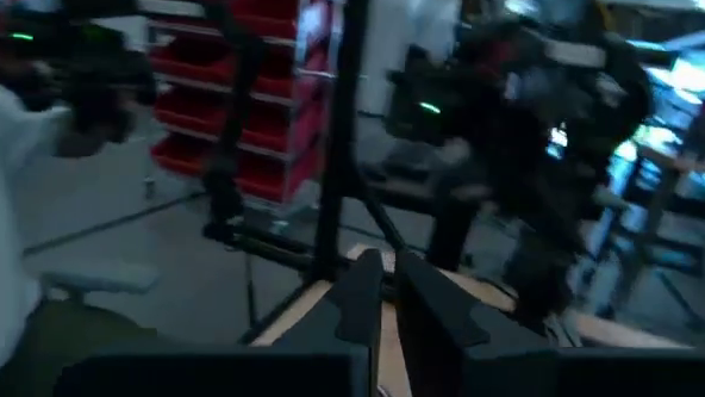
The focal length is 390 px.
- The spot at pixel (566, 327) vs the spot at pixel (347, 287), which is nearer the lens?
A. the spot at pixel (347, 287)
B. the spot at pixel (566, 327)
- A
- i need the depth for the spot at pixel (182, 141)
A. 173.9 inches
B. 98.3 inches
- B
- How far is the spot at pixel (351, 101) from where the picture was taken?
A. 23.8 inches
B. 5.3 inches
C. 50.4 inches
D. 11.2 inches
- A
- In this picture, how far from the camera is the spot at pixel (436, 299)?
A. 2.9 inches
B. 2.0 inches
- A
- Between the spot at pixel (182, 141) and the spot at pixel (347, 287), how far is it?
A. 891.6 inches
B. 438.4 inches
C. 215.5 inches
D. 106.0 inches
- D
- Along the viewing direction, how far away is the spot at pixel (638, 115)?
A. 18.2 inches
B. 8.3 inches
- A
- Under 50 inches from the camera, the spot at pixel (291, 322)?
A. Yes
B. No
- A
